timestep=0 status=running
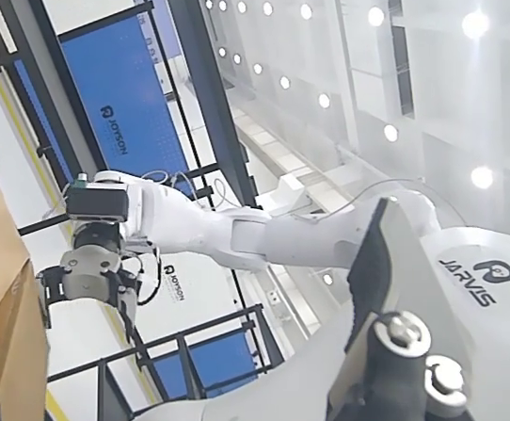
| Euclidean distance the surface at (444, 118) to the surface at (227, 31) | 324 centimetres. |
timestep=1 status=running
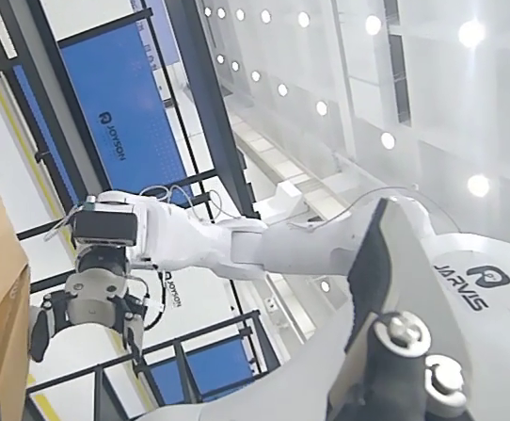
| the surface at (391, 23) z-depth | 521 centimetres. |
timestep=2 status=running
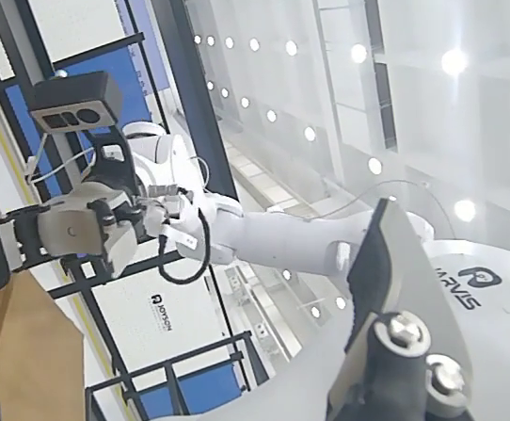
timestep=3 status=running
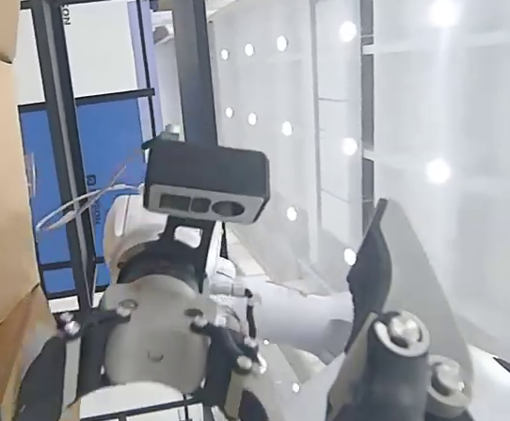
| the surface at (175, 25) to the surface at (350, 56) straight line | 471 centimetres. |
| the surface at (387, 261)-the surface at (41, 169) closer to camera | The surface at (387, 261). |
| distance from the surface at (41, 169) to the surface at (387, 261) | 332 centimetres. |
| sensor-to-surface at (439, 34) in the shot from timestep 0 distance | 494 centimetres. |
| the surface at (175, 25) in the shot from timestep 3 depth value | 118 centimetres. |
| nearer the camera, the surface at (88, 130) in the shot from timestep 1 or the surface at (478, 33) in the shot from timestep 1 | The surface at (88, 130) in the shot from timestep 1. |
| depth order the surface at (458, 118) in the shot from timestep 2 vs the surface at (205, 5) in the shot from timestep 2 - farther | The surface at (205, 5) in the shot from timestep 2. |
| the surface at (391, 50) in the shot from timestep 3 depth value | 527 centimetres. |
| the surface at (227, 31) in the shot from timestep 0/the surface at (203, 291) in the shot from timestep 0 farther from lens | The surface at (227, 31) in the shot from timestep 0. |
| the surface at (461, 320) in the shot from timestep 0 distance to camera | 44 centimetres. |
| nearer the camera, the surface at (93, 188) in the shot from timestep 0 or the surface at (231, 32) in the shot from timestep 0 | The surface at (93, 188) in the shot from timestep 0. |
